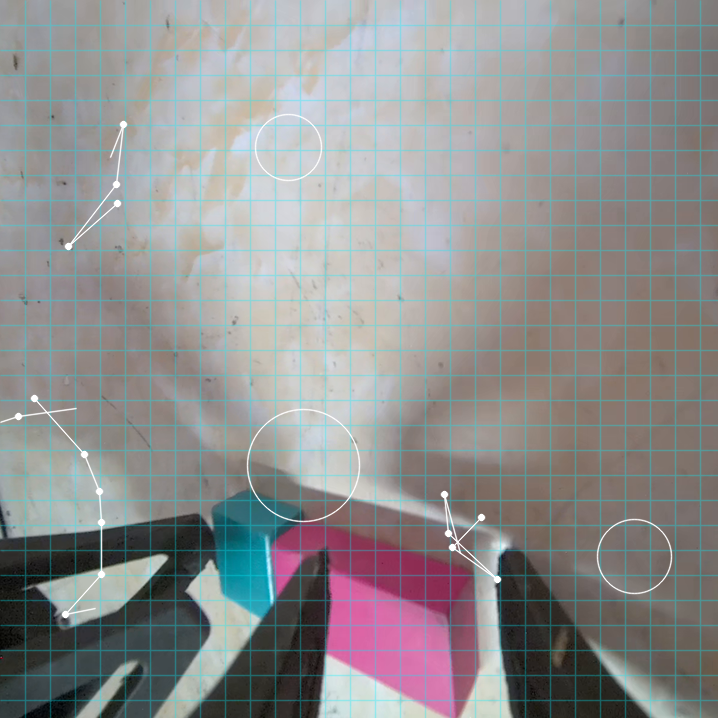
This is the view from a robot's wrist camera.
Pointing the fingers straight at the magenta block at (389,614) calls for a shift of 0.5 cm left and 1.1 cm down.
